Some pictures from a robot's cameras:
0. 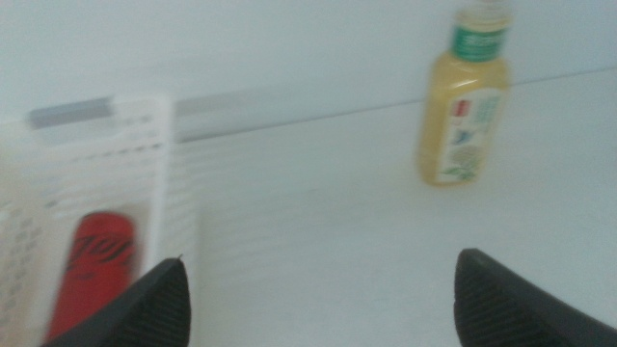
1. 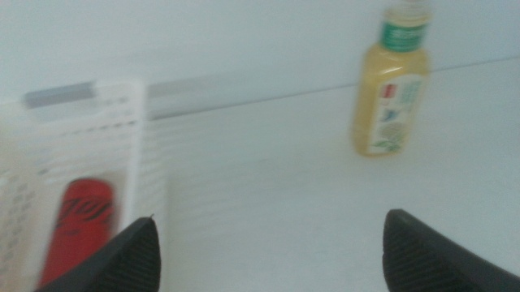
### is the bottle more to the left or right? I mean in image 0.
right

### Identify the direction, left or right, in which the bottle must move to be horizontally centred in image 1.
left

